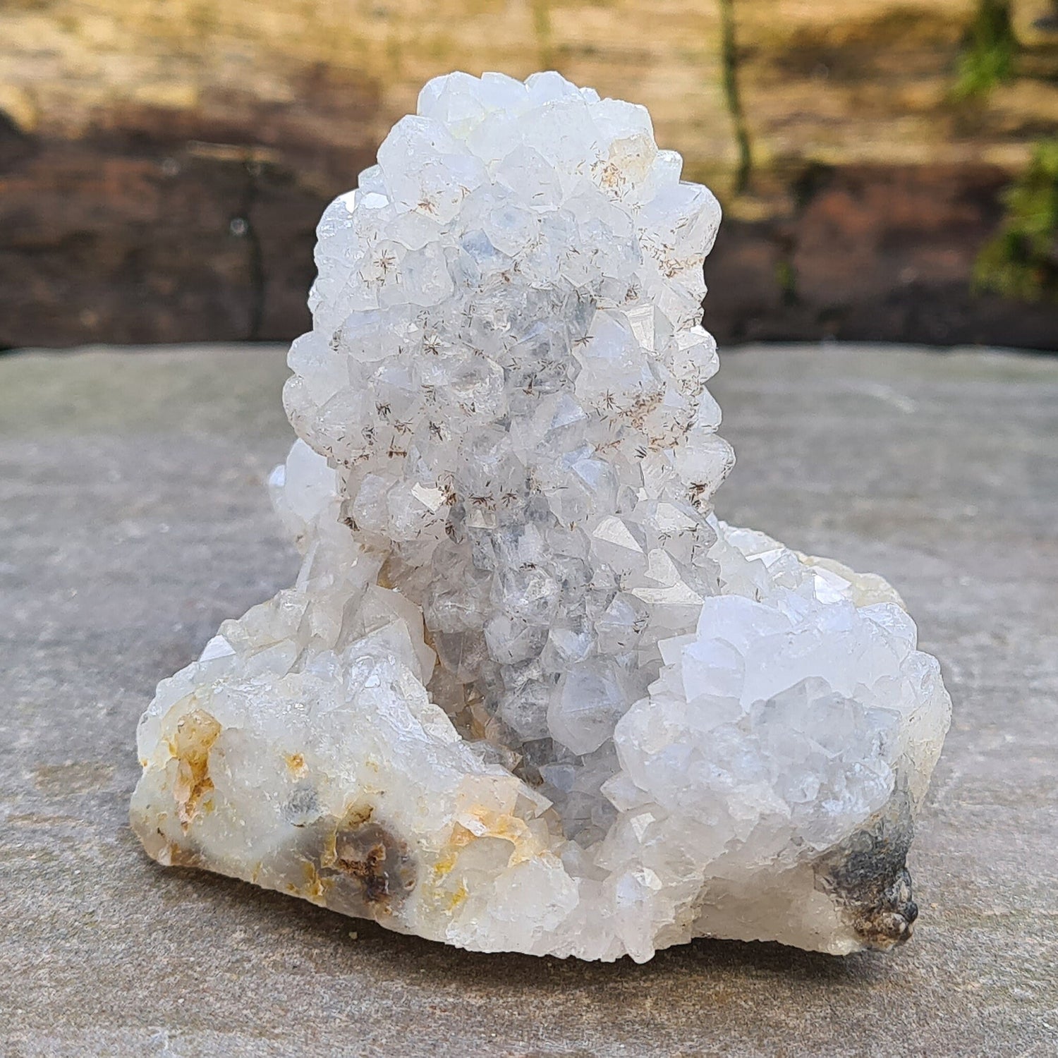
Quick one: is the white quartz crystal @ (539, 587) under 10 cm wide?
Yes

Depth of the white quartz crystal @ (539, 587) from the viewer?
Approx. 18.3 cm

